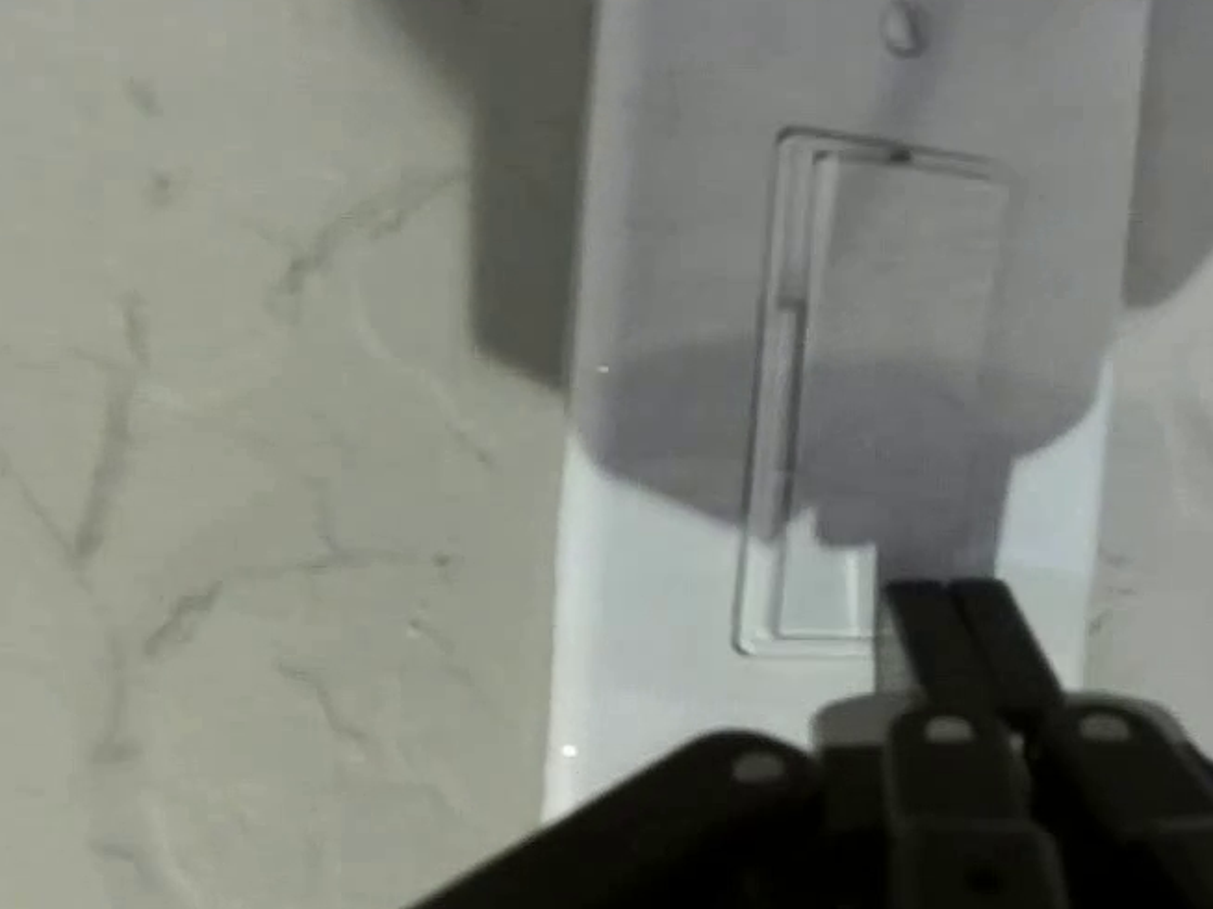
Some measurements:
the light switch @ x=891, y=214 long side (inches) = 2.7
